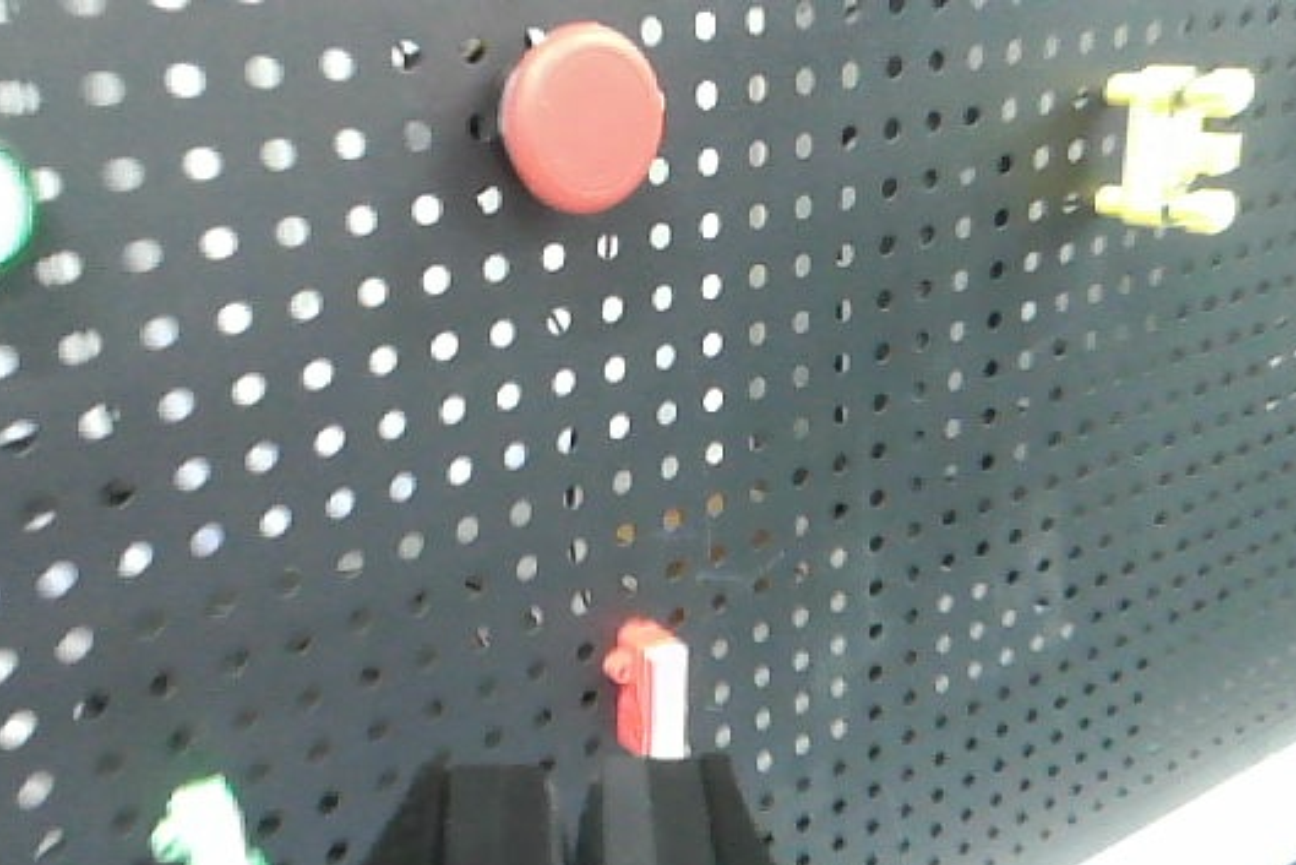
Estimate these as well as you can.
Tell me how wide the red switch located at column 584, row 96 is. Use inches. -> ~1.5 inches
